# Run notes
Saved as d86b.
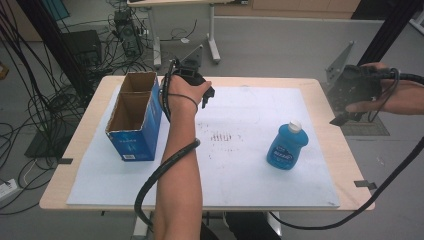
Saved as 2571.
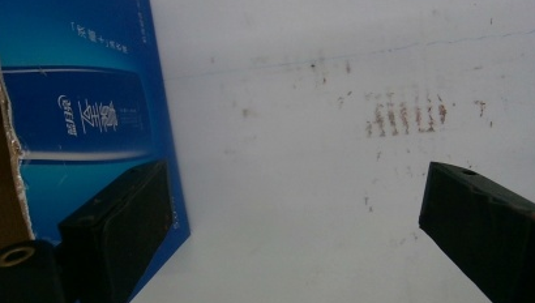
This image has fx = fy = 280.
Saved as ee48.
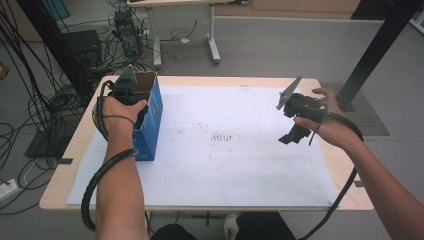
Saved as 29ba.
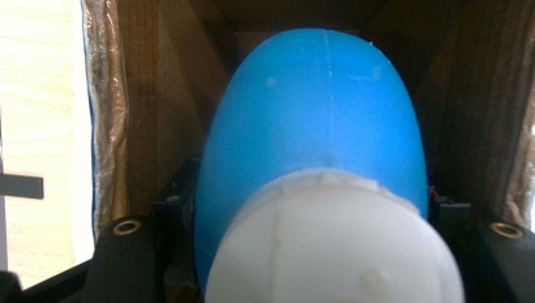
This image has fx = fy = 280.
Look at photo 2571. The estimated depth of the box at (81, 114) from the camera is 160 millimetres.
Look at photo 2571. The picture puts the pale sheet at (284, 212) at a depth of 284 millimetres.
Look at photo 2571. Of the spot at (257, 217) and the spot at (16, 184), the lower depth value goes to the spot at (16, 184).
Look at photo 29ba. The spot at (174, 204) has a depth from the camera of 75 millimetres.
